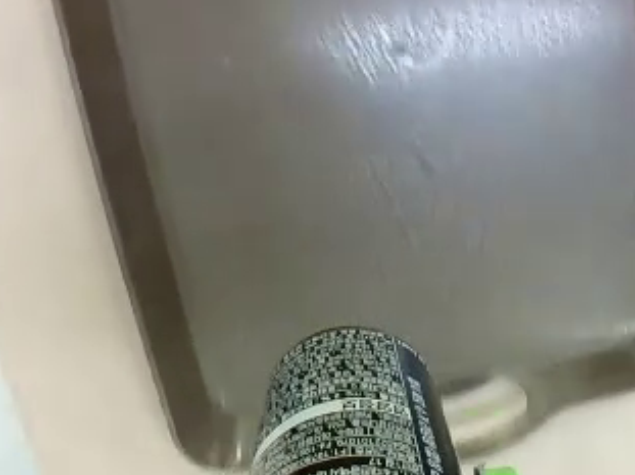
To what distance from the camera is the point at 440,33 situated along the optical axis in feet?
1.084

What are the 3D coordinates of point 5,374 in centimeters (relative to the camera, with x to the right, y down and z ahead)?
(-17.0, 7.1, 37.1)

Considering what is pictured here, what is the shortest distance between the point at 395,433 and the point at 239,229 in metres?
0.229

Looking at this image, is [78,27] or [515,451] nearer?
[78,27]

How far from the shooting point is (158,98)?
1.087 feet

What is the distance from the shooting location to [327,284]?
36.4 cm

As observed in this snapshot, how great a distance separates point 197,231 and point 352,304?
8.6cm

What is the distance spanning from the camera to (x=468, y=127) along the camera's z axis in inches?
13.55

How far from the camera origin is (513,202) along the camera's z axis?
1.173 ft

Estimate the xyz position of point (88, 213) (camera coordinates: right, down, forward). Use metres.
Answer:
(-0.111, -0.013, 0.347)

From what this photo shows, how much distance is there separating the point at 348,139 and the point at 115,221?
0.114 meters

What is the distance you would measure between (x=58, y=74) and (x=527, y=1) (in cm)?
22.1

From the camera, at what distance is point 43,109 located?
0.331 metres

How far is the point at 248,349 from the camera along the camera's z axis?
0.372m

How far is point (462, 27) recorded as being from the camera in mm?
330

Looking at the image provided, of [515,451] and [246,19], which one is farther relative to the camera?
[515,451]

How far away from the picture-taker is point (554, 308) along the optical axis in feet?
1.236

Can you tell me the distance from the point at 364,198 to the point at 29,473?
24.8cm

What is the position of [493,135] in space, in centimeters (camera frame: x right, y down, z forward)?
(8.4, -5.0, 34.6)

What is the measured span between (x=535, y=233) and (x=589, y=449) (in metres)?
0.146
